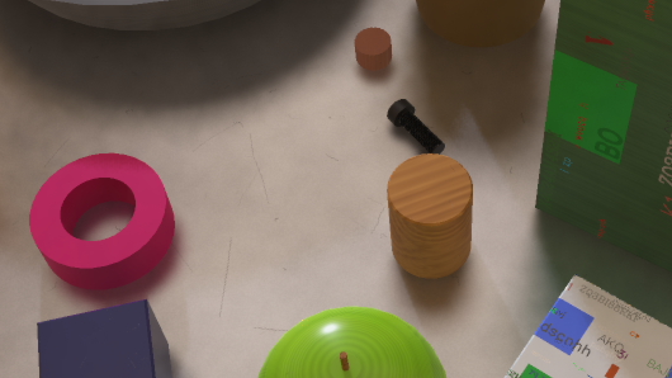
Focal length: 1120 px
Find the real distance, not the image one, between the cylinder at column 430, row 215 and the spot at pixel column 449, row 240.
approx 0.017 m

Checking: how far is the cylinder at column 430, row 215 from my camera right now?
0.440 m, roughly.

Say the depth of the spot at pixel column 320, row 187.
The camera is 0.505 m from the spot at pixel column 320, row 187.

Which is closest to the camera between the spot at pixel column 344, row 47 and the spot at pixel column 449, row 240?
The spot at pixel column 449, row 240 sits closer.

